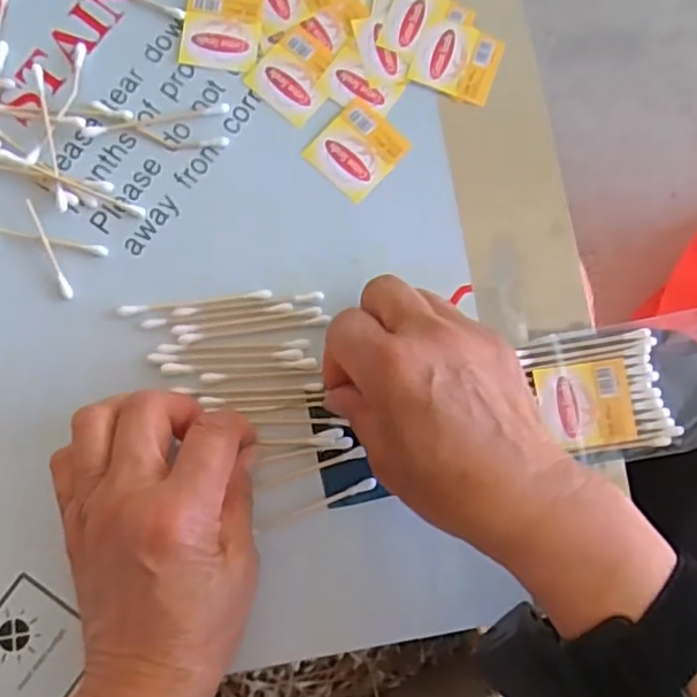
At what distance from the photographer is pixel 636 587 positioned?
231mm

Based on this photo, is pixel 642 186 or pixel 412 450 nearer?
pixel 412 450

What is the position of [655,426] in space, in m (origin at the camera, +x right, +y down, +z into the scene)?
(0.146, 0.037, 0.326)

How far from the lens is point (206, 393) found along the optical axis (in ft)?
1.08

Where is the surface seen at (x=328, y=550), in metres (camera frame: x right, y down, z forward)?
(-0.011, 0.109, 0.369)

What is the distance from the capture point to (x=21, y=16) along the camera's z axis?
35.2 centimetres

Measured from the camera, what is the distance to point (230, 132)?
0.35 m

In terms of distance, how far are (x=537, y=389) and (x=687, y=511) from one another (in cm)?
8.4

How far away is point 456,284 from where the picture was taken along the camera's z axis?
1.131ft

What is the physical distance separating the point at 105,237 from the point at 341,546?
0.20m

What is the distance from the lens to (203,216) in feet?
1.13

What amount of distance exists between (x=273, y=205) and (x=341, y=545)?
0.600ft

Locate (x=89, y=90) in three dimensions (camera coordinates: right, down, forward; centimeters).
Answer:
(-13.1, -13.0, 34.6)

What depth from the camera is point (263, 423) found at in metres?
0.33

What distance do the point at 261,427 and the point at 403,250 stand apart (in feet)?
0.37

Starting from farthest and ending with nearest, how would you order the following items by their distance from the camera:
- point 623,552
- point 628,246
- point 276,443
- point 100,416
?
1. point 628,246
2. point 276,443
3. point 100,416
4. point 623,552

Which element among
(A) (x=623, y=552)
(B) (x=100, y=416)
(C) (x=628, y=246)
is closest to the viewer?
(A) (x=623, y=552)

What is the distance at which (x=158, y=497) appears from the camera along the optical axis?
0.838 ft

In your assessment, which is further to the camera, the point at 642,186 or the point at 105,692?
the point at 642,186

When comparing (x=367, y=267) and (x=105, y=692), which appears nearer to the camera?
(x=105, y=692)

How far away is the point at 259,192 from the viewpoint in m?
0.35

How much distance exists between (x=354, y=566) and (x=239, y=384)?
119 mm

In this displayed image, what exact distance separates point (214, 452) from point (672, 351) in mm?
222
